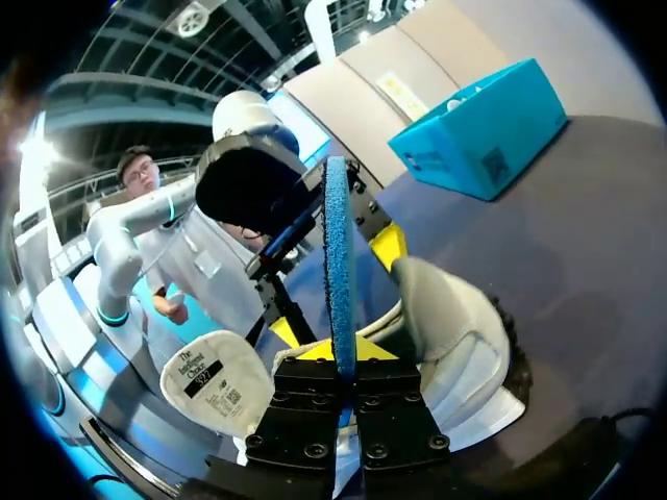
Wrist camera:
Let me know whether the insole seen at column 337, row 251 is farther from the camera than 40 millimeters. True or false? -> True
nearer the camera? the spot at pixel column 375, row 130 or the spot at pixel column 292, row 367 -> The spot at pixel column 292, row 367
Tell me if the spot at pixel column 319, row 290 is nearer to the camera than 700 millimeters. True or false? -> True
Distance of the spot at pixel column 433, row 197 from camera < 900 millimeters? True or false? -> True
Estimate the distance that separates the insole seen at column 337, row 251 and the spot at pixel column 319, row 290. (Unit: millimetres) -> 469 millimeters
